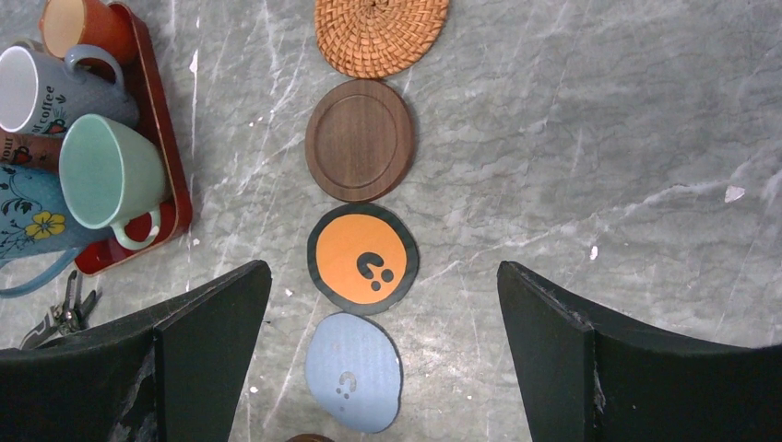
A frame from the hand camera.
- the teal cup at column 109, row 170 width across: 0.095 metres
